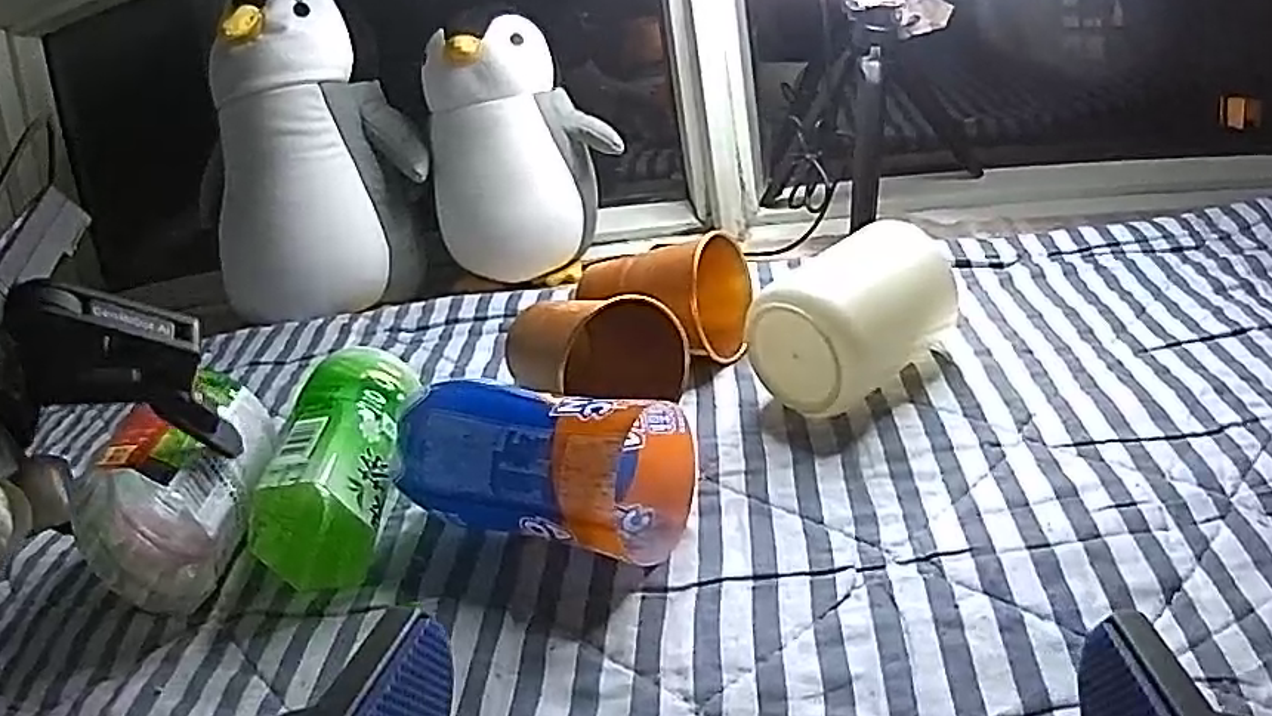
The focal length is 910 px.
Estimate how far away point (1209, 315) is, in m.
0.511
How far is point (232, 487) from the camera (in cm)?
37.5
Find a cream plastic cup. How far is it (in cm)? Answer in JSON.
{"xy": [854, 315], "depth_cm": 43.3}
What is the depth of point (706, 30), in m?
0.691
